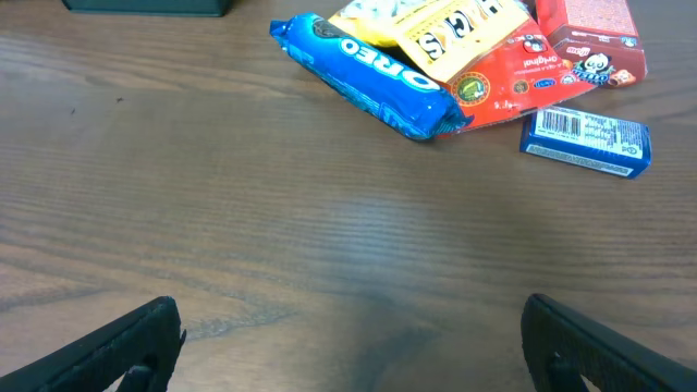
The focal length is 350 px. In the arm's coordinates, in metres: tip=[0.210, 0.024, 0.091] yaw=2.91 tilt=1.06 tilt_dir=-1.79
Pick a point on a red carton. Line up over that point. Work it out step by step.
Red carton: pixel (591, 34)
Spot straight below the gripper: (351, 384)
Offset right in the picture: about 0.197 m
Offset up in the picture: about 0.244 m
Picture right, in the arm's axes = (cos(yaw), sin(yaw)) = (cos(2.91), sin(2.91)) = (-0.973, 0.230)
Picture up, in the arm's axes = (-sin(yaw), cos(yaw)) = (-0.230, -0.973)
Move = offset right * picture right + offset up * picture up = 0.197 * (-0.973, 0.230) + 0.244 * (-0.230, -0.973) = (-0.248, -0.192) m
Goal = tip + move = (0.210, 0.024) + (-0.248, -0.192) = (-0.038, -0.168) m
Length of the move = sqrt((-0.248)^2 + (-0.192)^2) = 0.314 m
Lined up before the move (within 0.02 m)? 0.314 >= 0.02, so no
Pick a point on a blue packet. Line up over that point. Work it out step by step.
Blue packet: pixel (390, 92)
Spot straight below the gripper: (351, 384)
Offset right in the picture: about 0.030 m
Offset up in the picture: about 0.183 m
Picture right, in the arm's axes = (cos(yaw), sin(yaw)) = (cos(2.91), sin(2.91)) = (-0.973, 0.230)
Picture up, in the arm's axes = (-sin(yaw), cos(yaw)) = (-0.230, -0.973)
Move = offset right * picture right + offset up * picture up = 0.030 * (-0.973, 0.230) + 0.183 * (-0.230, -0.973) = (-0.071, -0.171) m
Goal = tip + move = (0.210, 0.024) + (-0.071, -0.171) = (0.139, -0.147) m
Length of the move = sqrt((-0.071)^2 + (-0.171)^2) = 0.185 m
Lined up before the move (within 0.02 m)? 0.185 >= 0.02, so no
